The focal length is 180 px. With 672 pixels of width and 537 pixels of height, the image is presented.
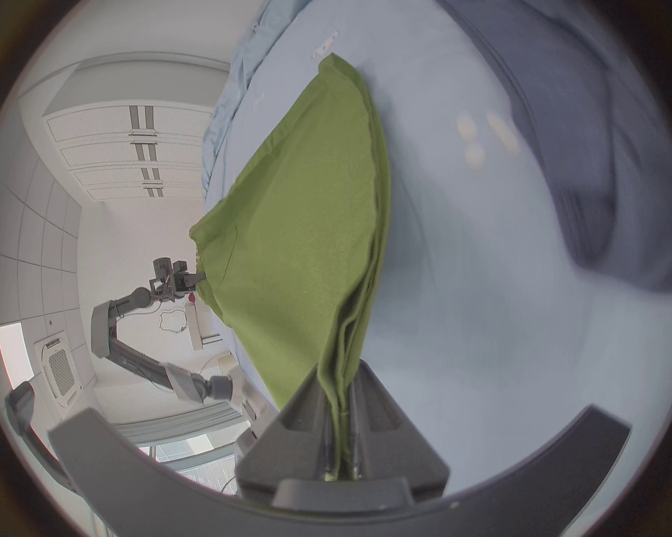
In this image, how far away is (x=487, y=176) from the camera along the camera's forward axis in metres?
0.066

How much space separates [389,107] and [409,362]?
174mm

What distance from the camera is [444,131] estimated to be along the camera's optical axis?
76mm

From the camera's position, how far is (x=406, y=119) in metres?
0.091

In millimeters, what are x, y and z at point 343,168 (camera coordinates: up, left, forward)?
(69, -6, 113)

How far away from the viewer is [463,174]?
0.074 metres

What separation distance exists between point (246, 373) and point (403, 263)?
0.558 m

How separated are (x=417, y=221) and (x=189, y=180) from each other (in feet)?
7.991

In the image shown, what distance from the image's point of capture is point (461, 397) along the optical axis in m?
0.079

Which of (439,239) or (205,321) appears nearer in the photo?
(439,239)

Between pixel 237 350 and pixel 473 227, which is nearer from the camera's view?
pixel 473 227

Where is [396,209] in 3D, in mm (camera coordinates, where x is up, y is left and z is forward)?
(37, -38, 105)

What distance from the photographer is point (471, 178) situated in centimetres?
7.2

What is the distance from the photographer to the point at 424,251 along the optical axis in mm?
95

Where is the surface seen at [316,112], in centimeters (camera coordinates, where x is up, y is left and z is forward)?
(13.5, 1.5, 12.5)

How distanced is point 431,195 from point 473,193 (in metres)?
0.023

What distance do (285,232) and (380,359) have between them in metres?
0.135

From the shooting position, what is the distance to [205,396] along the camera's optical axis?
0.389 metres

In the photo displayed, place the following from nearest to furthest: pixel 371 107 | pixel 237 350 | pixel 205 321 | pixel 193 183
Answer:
pixel 371 107
pixel 237 350
pixel 193 183
pixel 205 321

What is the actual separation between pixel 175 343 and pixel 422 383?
3.925m

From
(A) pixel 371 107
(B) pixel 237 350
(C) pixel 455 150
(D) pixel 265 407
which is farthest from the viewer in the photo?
(B) pixel 237 350

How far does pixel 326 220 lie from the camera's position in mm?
129

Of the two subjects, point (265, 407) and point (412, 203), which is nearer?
point (412, 203)
